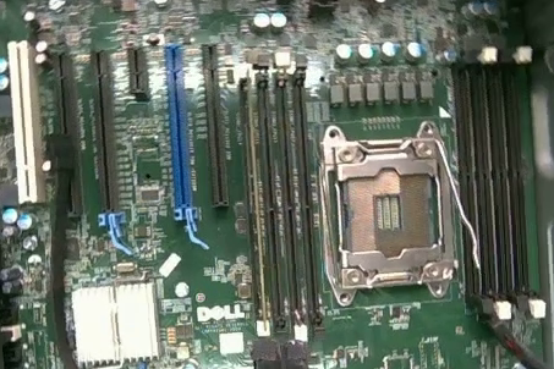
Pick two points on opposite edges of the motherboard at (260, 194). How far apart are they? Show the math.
Physical size ≈ 30.6 cm
Edges: (3, 209), (533, 179)
Size in pixels = √((533 − 3)² + (209 − 179)²) = 531 px
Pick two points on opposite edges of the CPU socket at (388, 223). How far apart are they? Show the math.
Physical size ≈ 8.3 cm
Edges: (382, 141), (393, 286)
Size in pixels = √((393 − 382)² + (286 − 141)²) = 145 px
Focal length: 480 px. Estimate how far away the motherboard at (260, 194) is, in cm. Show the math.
Distance = focal length × physical size / size in pixels = 480 × 30.6 / 531 = 27.7 cm
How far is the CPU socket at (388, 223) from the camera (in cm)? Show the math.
Distance = focal length × physical size / size in pixels = 480 × 8.3 / 145 = 27.5 cm
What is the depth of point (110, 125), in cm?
26.8
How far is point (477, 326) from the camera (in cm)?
28.4
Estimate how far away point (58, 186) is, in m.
0.252
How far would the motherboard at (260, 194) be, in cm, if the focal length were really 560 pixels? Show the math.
Distance = focal length × physical size / size in pixels = 560 × 30.6 / 531 = 32.3 cm
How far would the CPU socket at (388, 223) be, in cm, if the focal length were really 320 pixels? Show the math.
Distance = focal length × physical size / size in pixels = 320 × 8.3 / 145 = 18.3 cm
